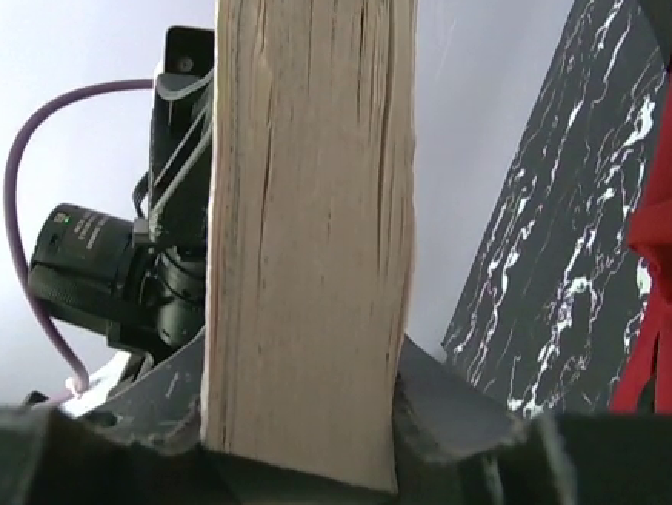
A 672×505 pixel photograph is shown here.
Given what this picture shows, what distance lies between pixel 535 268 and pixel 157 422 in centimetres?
55.5

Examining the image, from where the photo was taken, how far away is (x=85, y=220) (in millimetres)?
325

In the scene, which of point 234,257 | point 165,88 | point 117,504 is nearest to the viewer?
point 117,504

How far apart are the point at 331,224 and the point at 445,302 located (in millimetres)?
710

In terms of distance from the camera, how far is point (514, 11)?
2.338ft

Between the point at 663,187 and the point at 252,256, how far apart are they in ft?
0.908

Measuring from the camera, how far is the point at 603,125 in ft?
1.781

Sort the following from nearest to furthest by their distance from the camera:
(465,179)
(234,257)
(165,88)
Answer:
(234,257), (165,88), (465,179)

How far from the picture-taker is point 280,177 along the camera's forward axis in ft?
0.270

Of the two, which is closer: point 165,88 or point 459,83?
point 165,88

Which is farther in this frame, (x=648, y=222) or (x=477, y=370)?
(x=477, y=370)

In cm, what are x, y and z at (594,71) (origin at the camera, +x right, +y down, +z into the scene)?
(25.3, -17.8, 59.1)

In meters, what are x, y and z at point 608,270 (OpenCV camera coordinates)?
(0.208, 0.013, 0.469)

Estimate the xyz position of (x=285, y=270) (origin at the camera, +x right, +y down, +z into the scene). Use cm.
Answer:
(-0.7, 0.2, 8.2)

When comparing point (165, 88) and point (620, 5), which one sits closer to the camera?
point (165, 88)

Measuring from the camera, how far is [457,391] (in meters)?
0.086

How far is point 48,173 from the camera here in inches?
27.97

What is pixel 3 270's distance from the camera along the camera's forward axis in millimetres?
742

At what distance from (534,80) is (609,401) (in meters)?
0.439

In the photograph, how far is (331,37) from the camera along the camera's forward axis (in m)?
0.087

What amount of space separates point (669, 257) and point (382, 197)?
0.244m

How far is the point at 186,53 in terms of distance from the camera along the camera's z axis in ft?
1.065
